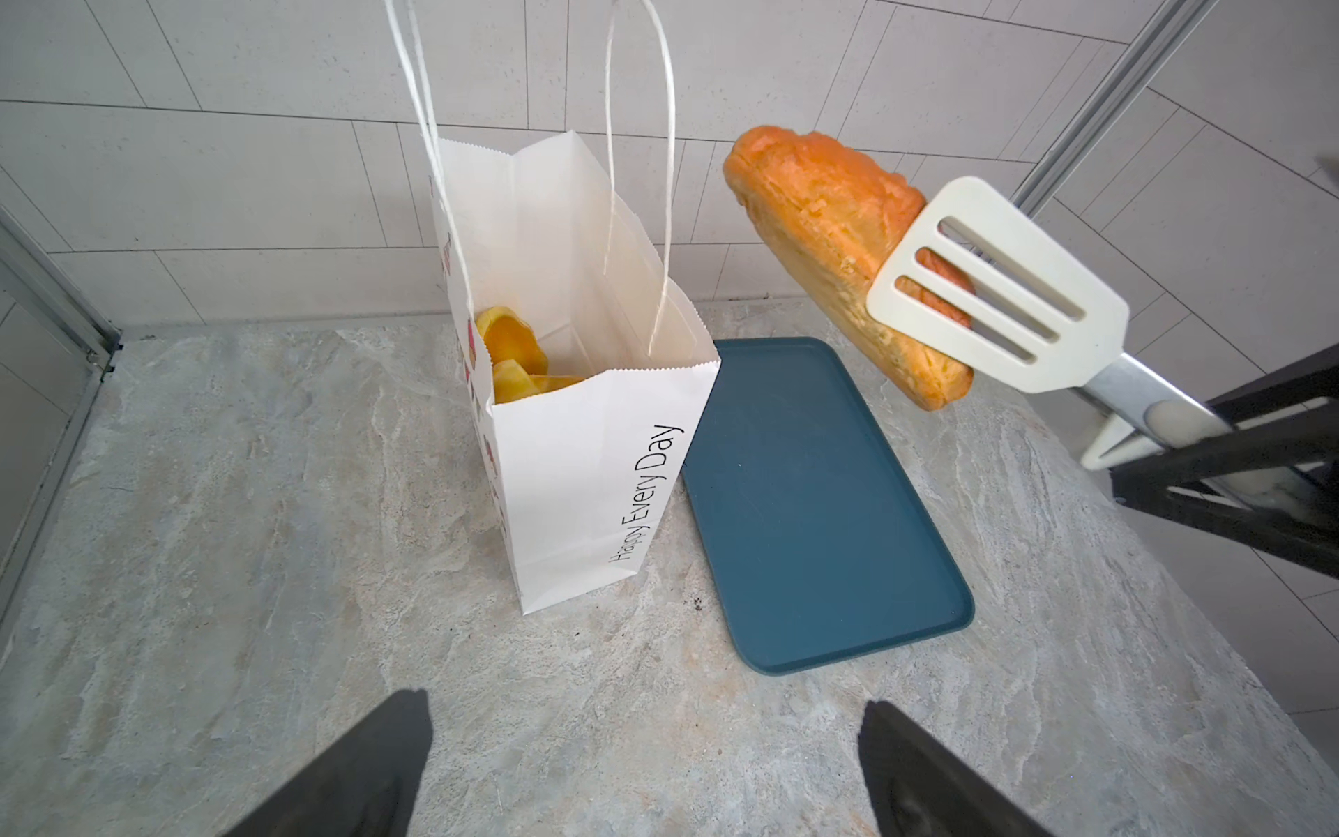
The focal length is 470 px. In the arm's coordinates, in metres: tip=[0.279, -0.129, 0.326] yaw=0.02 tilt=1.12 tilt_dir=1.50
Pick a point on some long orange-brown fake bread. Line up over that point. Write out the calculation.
Long orange-brown fake bread: at (825, 232)
Spot straight below the gripper: (566, 796)
Offset right in the picture ≈ 0.069 m
Offset up in the picture ≈ 0.152 m
Picture right, in the arm's axes = (cos(yaw), sin(yaw)) = (cos(0.02), sin(0.02)) = (1.000, 0.020)
Picture up, in the arm's axes = (-sin(yaw), cos(yaw)) = (-0.020, 1.000)
Move = offset right × picture right + offset up × picture up = 0.069 × (1.000, 0.020) + 0.152 × (-0.020, 1.000) = (0.066, 0.153) m
Goal = tip + move = (0.279, -0.129) + (0.066, 0.153) = (0.345, 0.024) m
Distance to move = √(0.066² + 0.153²) = 0.167 m
Lined up before moving (within 0.02 m)? 0.167 ≥ 0.02, so no
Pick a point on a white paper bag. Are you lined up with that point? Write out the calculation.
White paper bag: at (579, 464)
Spot straight below the gripper: (566, 796)
Offset right in the picture ≈ -0.014 m, after correcting for the viewing angle (in raw pixels, the point is right of the landing spot)
Offset up in the picture ≈ 0.129 m
Picture right, in the arm's axes = (cos(yaw), sin(yaw)) = (cos(0.02), sin(0.02)) = (1.000, 0.020)
Picture up, in the arm's axes = (-sin(yaw), cos(yaw)) = (-0.020, 1.000)
Move = offset right × picture right + offset up × picture up = -0.014 × (1.000, 0.020) + 0.129 × (-0.020, 1.000) = (-0.017, 0.129) m
Goal = tip + move = (0.279, -0.129) + (-0.017, 0.129) = (0.262, 0.000) m
Distance to move = √((-0.017)² + 0.129²) = 0.130 m
Lined up (within 0.02 m)? 0.130 ≥ 0.02, so no
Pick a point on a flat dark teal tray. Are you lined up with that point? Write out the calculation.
Flat dark teal tray: at (797, 522)
Spot straight below the gripper: (566, 796)
Offset right in the picture ≈ 0.224 m
Offset up in the picture ≈ 0.223 m
Picture right, in the arm's axes = (cos(yaw), sin(yaw)) = (cos(0.02), sin(0.02)) = (1.000, 0.020)
Picture up, in the arm's axes = (-sin(yaw), cos(yaw)) = (-0.020, 1.000)
Move = offset right × picture right + offset up × picture up = 0.224 × (1.000, 0.020) + 0.223 × (-0.020, 1.000) = (0.220, 0.227) m
Goal = tip + move = (0.279, -0.129) + (0.220, 0.227) = (0.499, 0.098) m
Distance to move = √(0.220² + 0.227²) = 0.316 m
Lined up (within 0.02 m)? 0.316 ≥ 0.02, so no
